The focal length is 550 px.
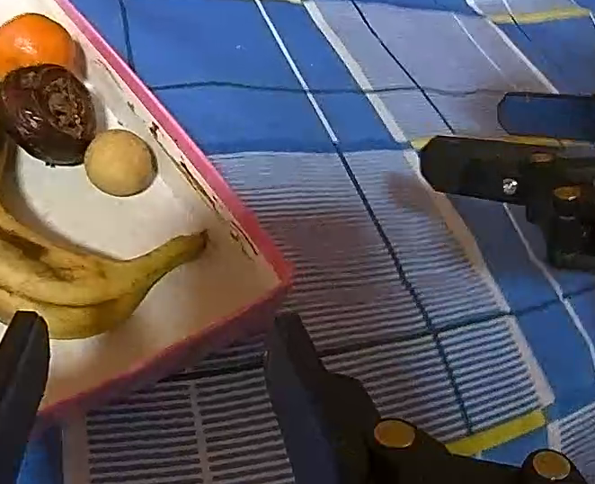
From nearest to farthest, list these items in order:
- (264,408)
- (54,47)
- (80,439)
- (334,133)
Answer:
(80,439)
(264,408)
(54,47)
(334,133)

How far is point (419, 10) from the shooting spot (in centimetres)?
41.3

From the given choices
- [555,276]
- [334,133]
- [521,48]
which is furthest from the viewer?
[521,48]

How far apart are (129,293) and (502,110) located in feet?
0.563

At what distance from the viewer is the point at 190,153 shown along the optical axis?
200mm

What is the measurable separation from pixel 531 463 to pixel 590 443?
16.2cm

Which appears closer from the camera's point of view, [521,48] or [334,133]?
[334,133]

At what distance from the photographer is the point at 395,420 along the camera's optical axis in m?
0.088

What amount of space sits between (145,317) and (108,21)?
0.203 m

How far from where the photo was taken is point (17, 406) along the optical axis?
0.083m

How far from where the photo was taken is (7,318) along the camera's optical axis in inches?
6.10

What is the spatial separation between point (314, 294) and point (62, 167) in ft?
0.381

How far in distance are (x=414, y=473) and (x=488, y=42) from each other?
16.00 inches

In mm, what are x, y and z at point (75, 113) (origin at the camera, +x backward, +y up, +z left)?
(-203, 51, 87)

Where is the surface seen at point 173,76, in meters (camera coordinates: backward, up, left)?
(-0.279, 0.087, 0.064)

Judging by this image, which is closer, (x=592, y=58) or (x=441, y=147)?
(x=441, y=147)

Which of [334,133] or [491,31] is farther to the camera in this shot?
[491,31]

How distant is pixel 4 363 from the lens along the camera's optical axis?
0.286 feet

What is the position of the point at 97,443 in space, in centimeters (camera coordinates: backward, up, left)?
(-15.4, -6.3, 5.8)

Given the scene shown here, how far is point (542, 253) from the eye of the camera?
0.856 ft

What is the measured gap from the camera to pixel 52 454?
0.147 metres

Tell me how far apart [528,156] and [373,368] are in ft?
0.291

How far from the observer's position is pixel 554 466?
7.8 centimetres
